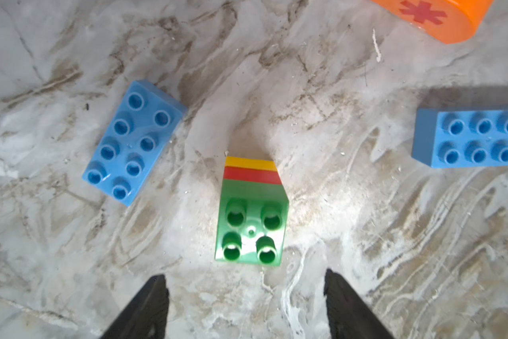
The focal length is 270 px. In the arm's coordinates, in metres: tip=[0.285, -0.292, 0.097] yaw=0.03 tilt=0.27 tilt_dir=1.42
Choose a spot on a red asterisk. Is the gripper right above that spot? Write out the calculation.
Red asterisk: at (423, 12)
Where the gripper would land: (244, 240)
Gap right in the image ≈ 0.097 m
Gap up in the image ≈ 0.099 m
Image right, in the arm's axes = (cos(yaw), sin(yaw)) = (cos(0.03), sin(0.03)) = (1.000, 0.030)
Image up, in the arm's axes = (-sin(yaw), cos(yaw)) = (-0.030, 1.000)
Move = gap right · image right + gap up · image up = 0.097 · (1.000, 0.030) + 0.099 · (-0.030, 1.000) = (0.094, 0.102) m
Goal = tip + move = (0.285, -0.292) + (0.094, 0.102) = (0.379, -0.190) m
Length of the move = √(0.094² + 0.102²) = 0.139 m
Lined up (within 0.02 m)? 0.139 ≥ 0.02, so no
